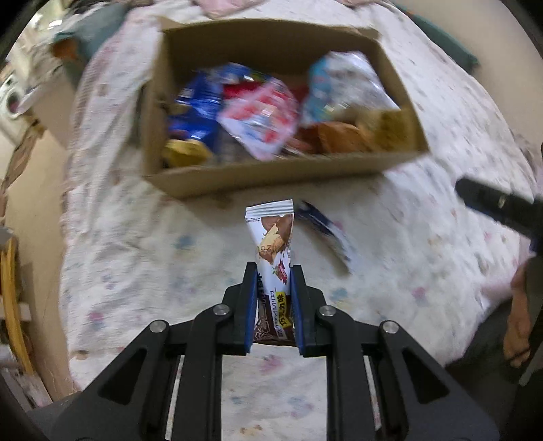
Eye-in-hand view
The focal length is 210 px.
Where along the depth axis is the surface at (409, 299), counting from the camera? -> The depth is 19.3 centimeters.
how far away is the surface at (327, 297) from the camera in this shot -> 19.2 centimeters from the camera.
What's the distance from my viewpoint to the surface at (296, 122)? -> Estimated at 20.9 centimeters.
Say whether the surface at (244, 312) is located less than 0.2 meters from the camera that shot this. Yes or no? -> yes
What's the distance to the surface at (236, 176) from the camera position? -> 16.8 centimeters or so.
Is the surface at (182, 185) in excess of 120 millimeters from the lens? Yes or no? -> yes
